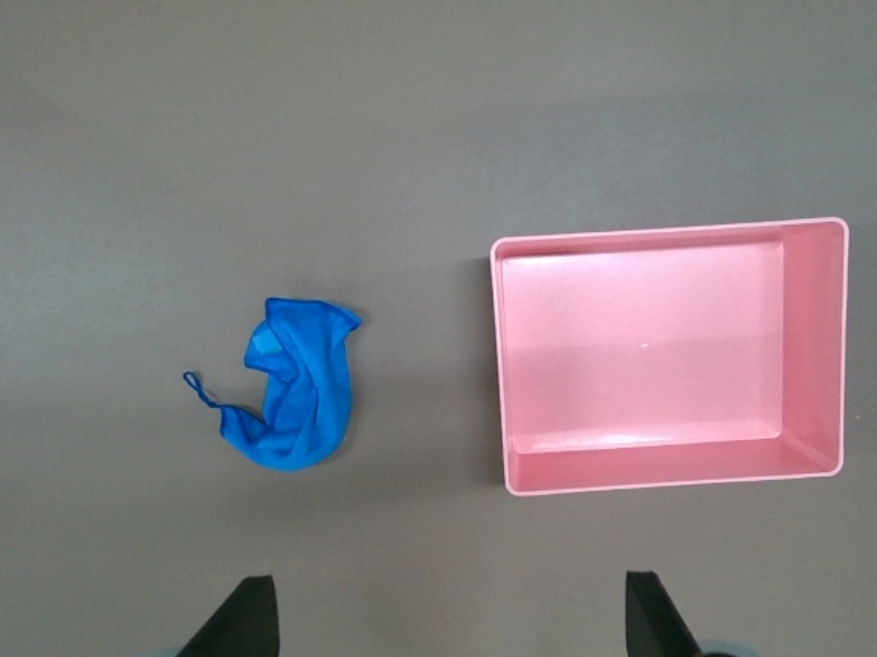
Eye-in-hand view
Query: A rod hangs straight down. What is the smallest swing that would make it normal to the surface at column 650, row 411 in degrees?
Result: 1
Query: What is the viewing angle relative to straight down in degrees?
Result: 8
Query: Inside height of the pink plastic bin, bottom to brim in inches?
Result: 3.5
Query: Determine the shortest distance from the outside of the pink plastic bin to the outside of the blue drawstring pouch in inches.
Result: 5.6
